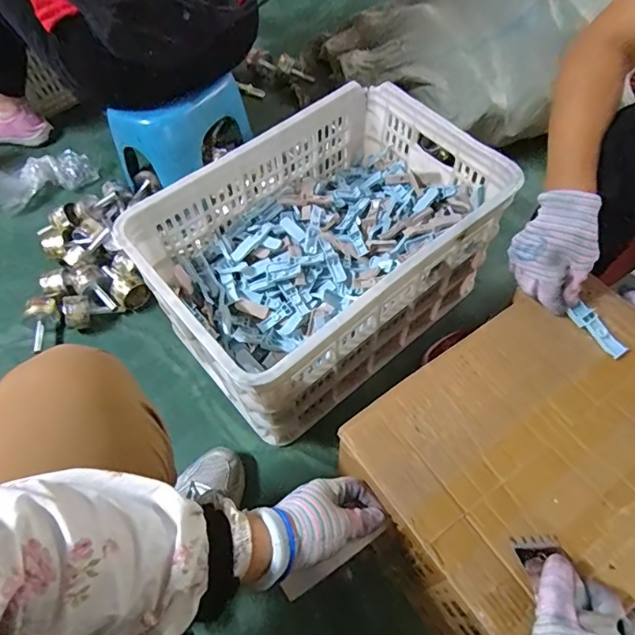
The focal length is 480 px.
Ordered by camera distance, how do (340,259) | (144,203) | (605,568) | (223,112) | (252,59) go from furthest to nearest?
1. (252,59)
2. (223,112)
3. (340,259)
4. (144,203)
5. (605,568)

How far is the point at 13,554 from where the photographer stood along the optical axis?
0.29 meters

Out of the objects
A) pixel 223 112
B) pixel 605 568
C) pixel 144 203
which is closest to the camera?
pixel 605 568

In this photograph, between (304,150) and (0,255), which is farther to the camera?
(0,255)

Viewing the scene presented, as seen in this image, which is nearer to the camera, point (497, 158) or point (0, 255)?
point (497, 158)

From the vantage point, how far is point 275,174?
0.89m

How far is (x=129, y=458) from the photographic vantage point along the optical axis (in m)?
0.42

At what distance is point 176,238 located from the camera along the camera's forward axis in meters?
0.84

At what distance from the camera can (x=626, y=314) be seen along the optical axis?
23.07 inches

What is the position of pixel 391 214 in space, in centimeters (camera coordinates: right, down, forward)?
(13.6, -19.0, 88.3)

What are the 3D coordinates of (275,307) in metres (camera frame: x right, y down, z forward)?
(-0.072, -0.017, 0.820)

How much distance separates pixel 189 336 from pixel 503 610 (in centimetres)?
60.8

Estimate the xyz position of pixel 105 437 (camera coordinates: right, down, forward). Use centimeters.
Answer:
(-18.4, 10.4, 41.6)

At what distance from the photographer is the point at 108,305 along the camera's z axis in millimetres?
1012

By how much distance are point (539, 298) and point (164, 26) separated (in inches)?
30.50

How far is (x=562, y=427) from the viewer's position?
0.52 m

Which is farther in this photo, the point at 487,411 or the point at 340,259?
the point at 340,259

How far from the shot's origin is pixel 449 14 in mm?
1170

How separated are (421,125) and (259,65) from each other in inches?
29.82

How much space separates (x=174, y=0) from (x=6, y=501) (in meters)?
0.81

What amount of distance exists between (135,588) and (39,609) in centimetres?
5.9

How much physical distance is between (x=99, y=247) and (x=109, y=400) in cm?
72.4

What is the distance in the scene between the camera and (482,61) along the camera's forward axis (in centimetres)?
109.5
